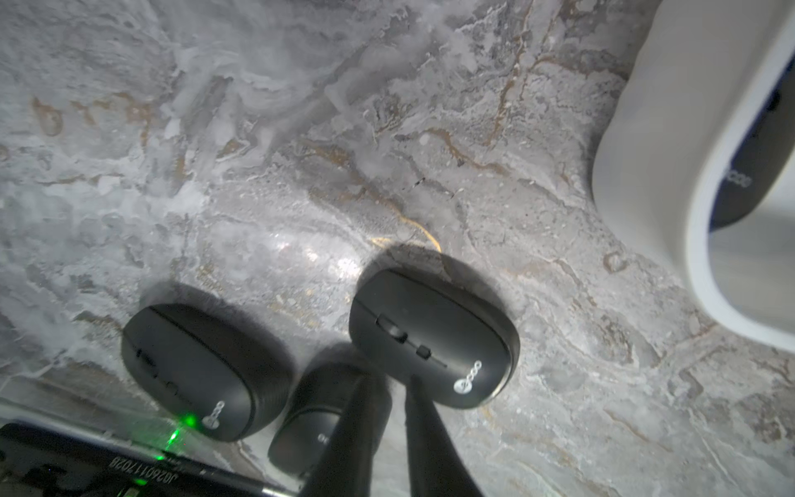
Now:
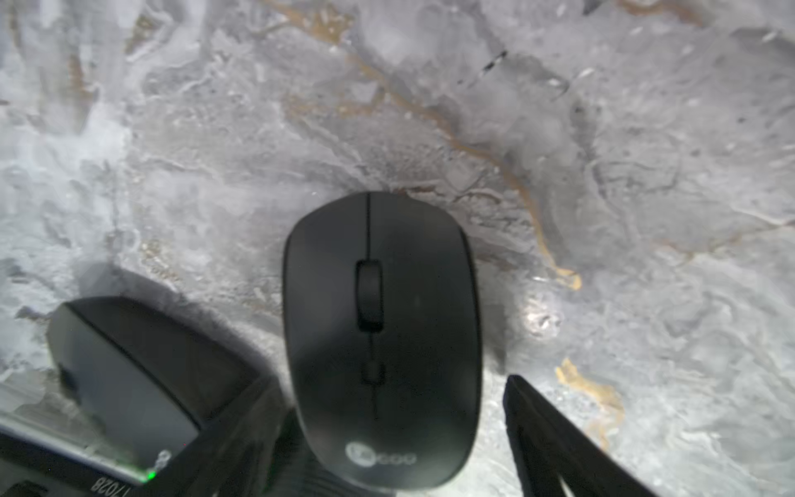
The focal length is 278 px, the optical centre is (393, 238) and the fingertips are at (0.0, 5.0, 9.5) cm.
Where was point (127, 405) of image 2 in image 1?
[197, 374]
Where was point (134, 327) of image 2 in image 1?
[194, 322]
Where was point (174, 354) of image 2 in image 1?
[222, 339]
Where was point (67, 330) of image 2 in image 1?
[145, 326]
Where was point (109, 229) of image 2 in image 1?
[177, 256]
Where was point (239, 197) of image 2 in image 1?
[274, 239]
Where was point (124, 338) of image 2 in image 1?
[190, 328]
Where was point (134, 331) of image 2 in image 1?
[195, 324]
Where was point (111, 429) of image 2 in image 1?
[183, 390]
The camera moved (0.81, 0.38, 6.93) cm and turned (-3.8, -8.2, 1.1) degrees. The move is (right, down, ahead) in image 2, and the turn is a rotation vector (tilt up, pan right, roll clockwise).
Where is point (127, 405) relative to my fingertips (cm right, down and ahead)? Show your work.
Match in image 1: (197, 374)
Lens distortion: small
Corrected for the turn = (197, 374) rotated by (3.8, 8.2, -1.1) degrees = (258, 345)
Shift in x = 258 - 127 = 131 px
Pixels from centre = 258 - 393 = -135 px
Depth = (focal length · move right - pixels from centre · move ahead) / shift = (278 · 0.81 - (-135) · 6.93) / 131 = (225.18 - (-935.55)) / 131 = 1160.73 / 131 = 8.9 cm
Right of the camera ≈ -8.5 cm
Down from the camera ≈ 5.0 cm
Offset = (right, down, depth) - fingertips = (-8.5, 5.0, 8.9) - (0.0, 5.0, 9.5) = (-8.5, 0.0, -0.6) cm
Would the fingertips close on that exact spot? no
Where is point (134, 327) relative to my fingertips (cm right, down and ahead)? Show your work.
Match in image 1: (194, 322)
Lens distortion: small
Corrected for the turn = (194, 322) rotated by (3.8, 8.2, -1.1) degrees = (253, 299)
Shift in x = 253 - 134 = 119 px
Pixels from centre = 253 - 393 = -140 px
Depth = (focal length · move right - pixels from centre · move ahead) / shift = (278 · 0.81 - (-140) · 6.93) / 119 = (225.18 - (-970.2)) / 119 = 1195.38 / 119 = 10.0 cm
Right of the camera = (x - centre x) · depth / focal length = (134 - 393) · 10.0 / 278 = -9.3 cm
Down from the camera = (y - centre y) · depth / focal length = (327 - 238) · 10.0 / 278 = 3.2 cm
Offset = (right, down, depth) - fingertips = (-9.3, 3.2, 10.0) - (0.0, 5.0, 9.5) = (-9.3, -1.8, 0.5) cm
Would the fingertips close on that exact spot? no
